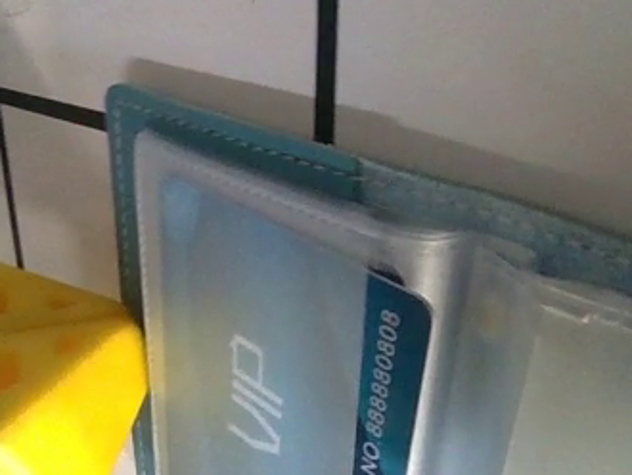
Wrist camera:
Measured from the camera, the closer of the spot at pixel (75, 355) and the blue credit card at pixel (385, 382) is the blue credit card at pixel (385, 382).
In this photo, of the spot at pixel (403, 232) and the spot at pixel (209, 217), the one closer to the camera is the spot at pixel (403, 232).
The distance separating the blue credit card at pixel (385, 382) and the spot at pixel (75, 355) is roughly 6.2cm.
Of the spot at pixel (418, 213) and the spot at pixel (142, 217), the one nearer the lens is the spot at pixel (418, 213).
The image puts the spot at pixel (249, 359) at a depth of 11.9cm.
